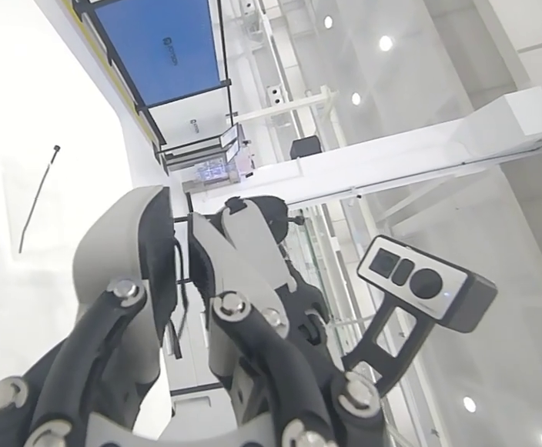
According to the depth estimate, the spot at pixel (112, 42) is 2.18m from the camera.
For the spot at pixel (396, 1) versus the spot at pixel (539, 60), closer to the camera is the spot at pixel (539, 60).
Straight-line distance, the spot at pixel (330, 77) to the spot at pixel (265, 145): 1.29m.
